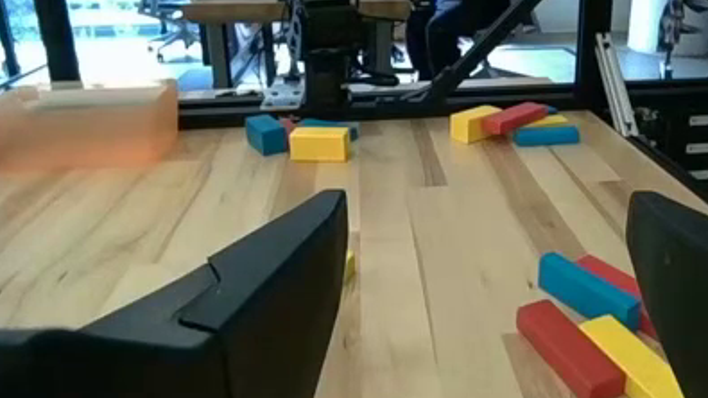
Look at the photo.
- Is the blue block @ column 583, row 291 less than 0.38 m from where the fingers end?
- yes
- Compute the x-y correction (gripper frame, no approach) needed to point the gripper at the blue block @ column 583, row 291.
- Shift 8 cm to the right and 18 cm down.
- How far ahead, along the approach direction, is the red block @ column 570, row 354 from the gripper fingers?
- 16 cm from the fingertips.
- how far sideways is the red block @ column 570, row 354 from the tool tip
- Close to 6 cm to the right.
